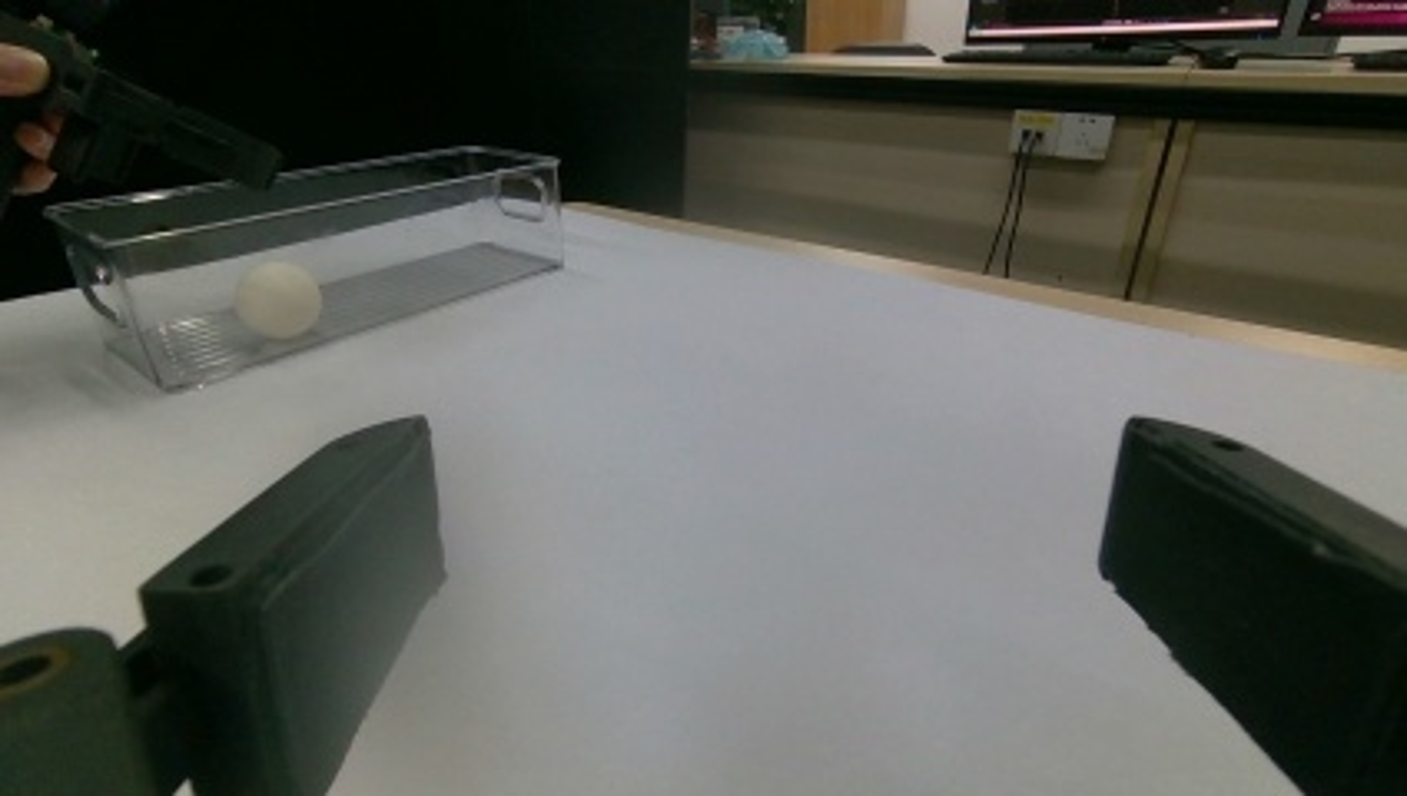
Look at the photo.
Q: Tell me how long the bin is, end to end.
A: about 25.4 centimetres
